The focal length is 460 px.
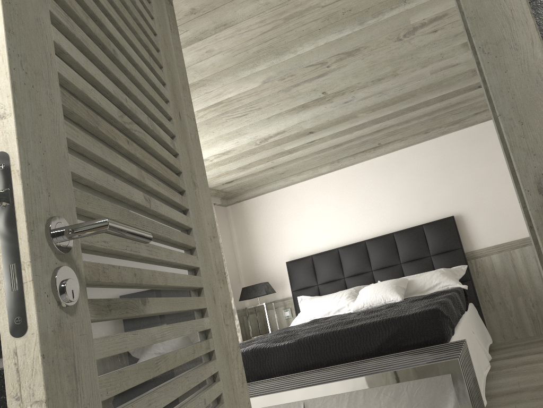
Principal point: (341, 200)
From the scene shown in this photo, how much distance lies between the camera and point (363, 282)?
6.10 meters

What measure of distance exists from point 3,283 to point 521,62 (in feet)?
3.83

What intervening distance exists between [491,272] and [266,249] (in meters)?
3.14

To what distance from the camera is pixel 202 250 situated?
159 cm

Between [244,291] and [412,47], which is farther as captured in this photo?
[244,291]

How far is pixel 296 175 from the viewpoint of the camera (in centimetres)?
664

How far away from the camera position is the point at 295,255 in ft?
21.7

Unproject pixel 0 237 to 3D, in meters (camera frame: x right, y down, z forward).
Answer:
(-0.48, 0.05, 0.66)

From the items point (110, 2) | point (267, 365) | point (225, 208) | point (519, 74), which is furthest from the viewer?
point (225, 208)

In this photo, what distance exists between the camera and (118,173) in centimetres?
107

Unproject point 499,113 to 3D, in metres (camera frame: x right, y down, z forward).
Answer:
(0.41, -0.22, 1.19)

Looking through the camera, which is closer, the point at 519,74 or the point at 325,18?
the point at 519,74

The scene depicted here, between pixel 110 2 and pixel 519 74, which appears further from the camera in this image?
pixel 110 2

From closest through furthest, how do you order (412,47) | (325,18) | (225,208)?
(325,18), (412,47), (225,208)

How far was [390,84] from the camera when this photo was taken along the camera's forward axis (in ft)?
14.3

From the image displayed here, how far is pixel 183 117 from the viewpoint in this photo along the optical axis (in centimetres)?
176

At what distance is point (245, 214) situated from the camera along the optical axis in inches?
274

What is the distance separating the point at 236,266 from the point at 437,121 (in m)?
3.56

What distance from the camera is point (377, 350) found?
319 cm

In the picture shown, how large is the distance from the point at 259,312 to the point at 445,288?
9.45ft

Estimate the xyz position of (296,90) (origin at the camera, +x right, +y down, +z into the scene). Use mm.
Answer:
(-387, -954, 4007)

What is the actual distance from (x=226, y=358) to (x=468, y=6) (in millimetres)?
1326

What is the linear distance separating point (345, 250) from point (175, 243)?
498 centimetres
